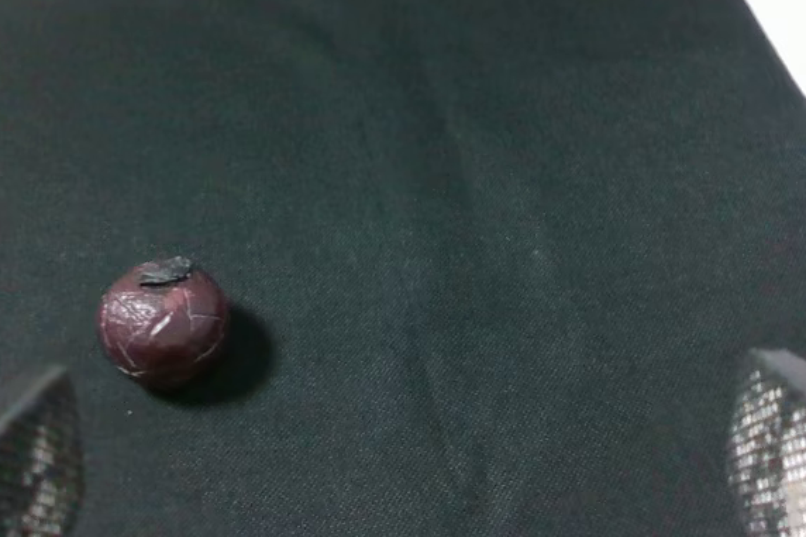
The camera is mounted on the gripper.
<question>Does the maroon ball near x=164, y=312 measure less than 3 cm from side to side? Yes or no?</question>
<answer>No</answer>
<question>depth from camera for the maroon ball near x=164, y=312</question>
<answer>37.9 cm</answer>
